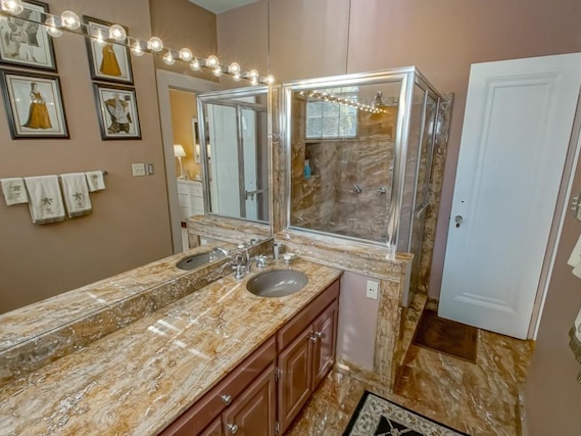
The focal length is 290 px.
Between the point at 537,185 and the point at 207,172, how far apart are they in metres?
2.37

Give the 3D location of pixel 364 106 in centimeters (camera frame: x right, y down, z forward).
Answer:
(65, -98, 254)

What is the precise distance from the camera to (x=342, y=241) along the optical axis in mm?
1993

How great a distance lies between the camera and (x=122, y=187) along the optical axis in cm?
121

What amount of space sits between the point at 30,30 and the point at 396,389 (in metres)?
2.53

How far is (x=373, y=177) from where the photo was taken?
2779 mm

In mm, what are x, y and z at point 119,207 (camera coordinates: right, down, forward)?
(-709, -43, 1219)

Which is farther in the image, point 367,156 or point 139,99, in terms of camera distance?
point 367,156

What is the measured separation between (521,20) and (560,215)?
144cm

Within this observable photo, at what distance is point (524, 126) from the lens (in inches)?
83.2

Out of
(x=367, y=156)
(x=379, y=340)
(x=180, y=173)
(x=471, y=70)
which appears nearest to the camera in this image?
(x=180, y=173)

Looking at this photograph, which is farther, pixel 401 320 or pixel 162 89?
pixel 401 320

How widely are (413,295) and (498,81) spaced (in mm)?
1907

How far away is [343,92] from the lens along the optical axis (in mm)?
2230

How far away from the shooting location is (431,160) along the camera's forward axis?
2.51 metres

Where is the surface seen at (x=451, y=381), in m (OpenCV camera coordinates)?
(1.12, 1.13, 1.98)

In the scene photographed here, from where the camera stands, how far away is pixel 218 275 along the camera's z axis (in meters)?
1.73

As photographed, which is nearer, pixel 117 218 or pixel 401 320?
pixel 117 218

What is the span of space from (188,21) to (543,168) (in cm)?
254

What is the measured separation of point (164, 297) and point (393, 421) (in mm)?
1502

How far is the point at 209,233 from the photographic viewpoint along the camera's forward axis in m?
1.71

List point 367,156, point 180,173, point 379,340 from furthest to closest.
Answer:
1. point 367,156
2. point 379,340
3. point 180,173

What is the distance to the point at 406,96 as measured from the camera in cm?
164
